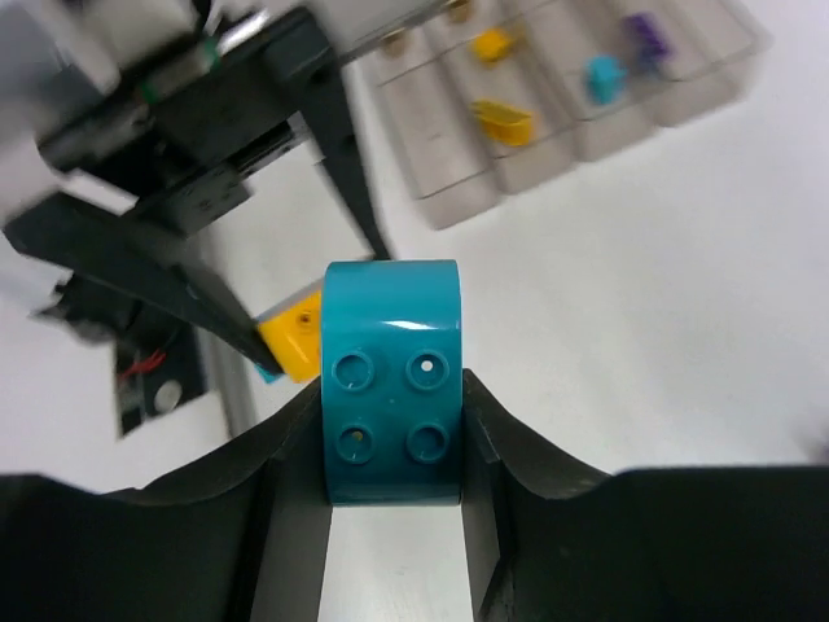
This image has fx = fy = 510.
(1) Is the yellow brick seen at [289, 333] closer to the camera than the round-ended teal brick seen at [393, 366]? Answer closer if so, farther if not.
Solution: Farther.
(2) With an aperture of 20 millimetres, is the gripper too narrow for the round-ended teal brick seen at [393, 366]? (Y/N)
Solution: Y.
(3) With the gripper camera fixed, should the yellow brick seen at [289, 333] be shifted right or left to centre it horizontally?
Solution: Right.
